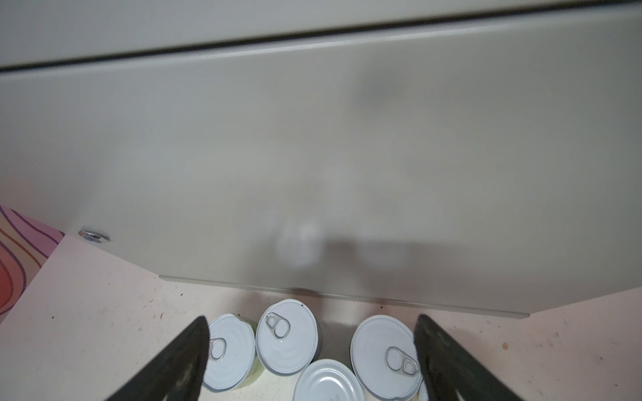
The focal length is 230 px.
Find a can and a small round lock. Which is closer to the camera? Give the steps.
Can: pixel (288, 333), depth ≈ 26.8 cm
Small round lock: pixel (90, 236), depth ≈ 23.6 cm
Compare the depths: 23.6 < 26.8
Closer to the camera: small round lock
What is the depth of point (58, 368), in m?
0.34
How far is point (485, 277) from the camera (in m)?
0.20
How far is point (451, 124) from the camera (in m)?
0.08
